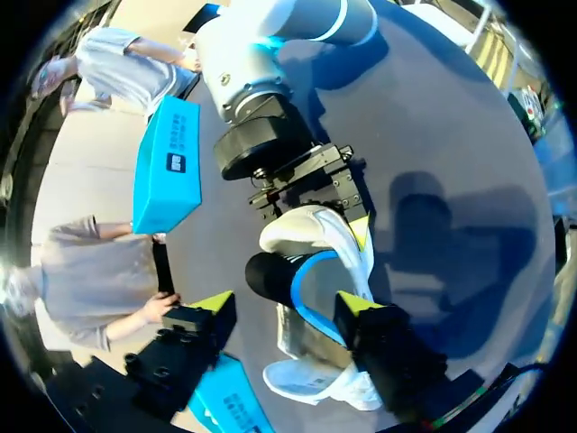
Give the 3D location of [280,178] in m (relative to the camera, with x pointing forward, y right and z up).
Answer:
(0.192, -0.006, 0.044)

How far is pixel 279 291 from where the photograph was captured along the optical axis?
0.12 meters

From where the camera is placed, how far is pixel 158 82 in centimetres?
52.1

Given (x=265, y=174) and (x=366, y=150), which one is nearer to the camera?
(x=265, y=174)

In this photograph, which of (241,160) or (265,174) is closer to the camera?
(241,160)

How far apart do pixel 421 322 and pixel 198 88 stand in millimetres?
903

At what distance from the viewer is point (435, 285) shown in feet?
0.53

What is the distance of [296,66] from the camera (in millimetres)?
283

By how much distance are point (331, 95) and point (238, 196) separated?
24.8 centimetres

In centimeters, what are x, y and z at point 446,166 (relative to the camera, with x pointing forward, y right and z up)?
(15.6, 18.5, 6.3)

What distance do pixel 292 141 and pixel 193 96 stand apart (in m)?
0.71

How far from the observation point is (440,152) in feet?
0.52

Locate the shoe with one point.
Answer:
[315, 258]

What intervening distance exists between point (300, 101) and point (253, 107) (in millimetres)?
148

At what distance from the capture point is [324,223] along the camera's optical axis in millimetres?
152

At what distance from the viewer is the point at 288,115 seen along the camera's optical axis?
0.16 metres

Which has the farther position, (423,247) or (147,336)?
(147,336)

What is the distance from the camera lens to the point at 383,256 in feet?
0.67
